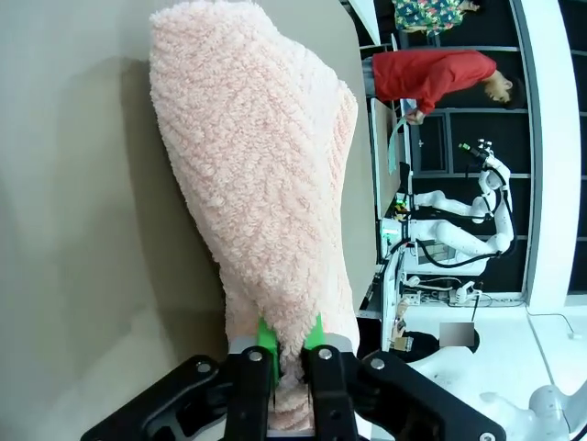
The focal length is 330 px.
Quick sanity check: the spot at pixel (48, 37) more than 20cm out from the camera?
No
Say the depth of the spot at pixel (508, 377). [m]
Roughly 2.86m
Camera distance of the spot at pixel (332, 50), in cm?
Roughly 47cm
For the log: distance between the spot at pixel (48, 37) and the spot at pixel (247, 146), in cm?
Roughly 10cm
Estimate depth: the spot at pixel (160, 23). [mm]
Roughly 106mm
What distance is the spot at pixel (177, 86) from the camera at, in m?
Roughly 0.11m
